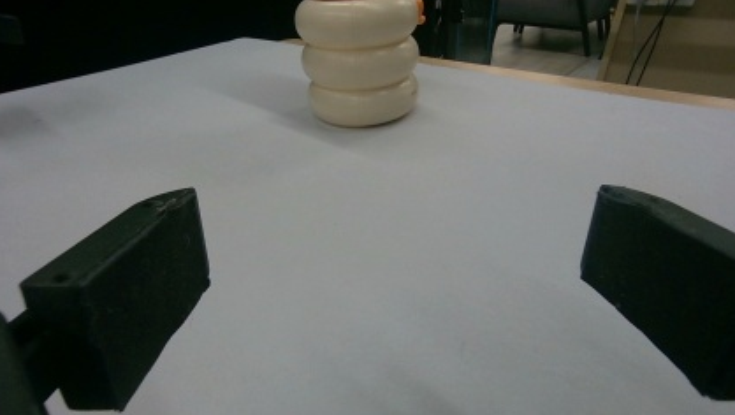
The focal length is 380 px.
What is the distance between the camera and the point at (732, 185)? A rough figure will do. Approx. 23 centimetres.
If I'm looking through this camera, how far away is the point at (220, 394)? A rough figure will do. Approx. 14 centimetres.
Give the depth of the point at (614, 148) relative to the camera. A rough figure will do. Approx. 28 centimetres.
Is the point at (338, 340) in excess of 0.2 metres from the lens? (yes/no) No.
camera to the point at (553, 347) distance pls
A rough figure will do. Approx. 15 centimetres.
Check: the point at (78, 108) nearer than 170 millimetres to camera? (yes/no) No.
